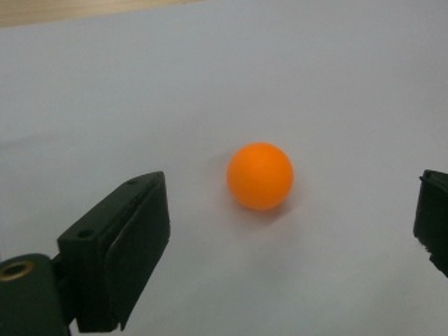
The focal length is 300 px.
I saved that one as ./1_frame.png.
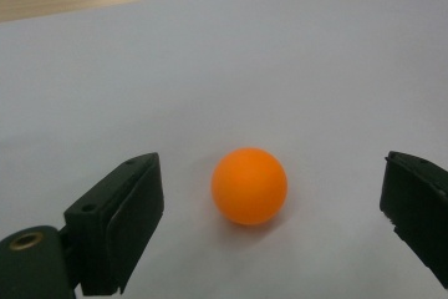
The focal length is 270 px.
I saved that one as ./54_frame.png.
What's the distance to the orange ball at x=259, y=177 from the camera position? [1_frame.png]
I'd estimate 16.8 cm.
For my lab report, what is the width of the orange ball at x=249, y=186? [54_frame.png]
Maybe 3.9 cm.
